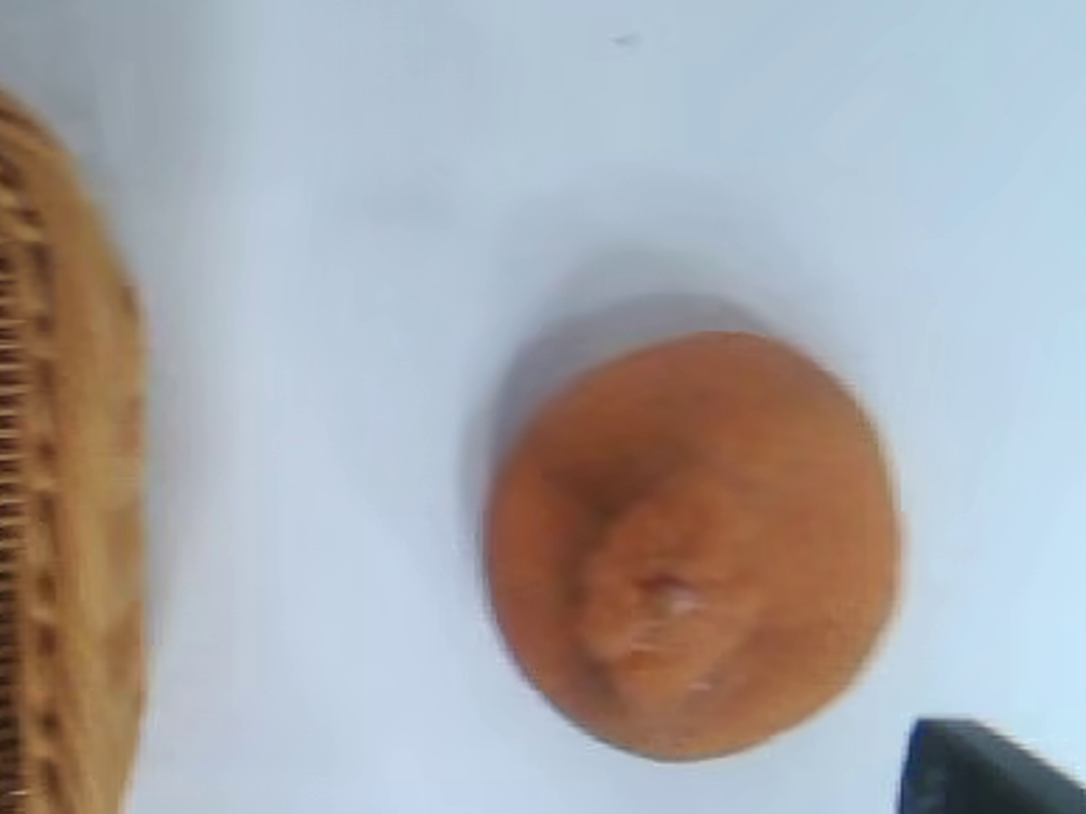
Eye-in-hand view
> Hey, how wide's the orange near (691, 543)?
8.9 cm
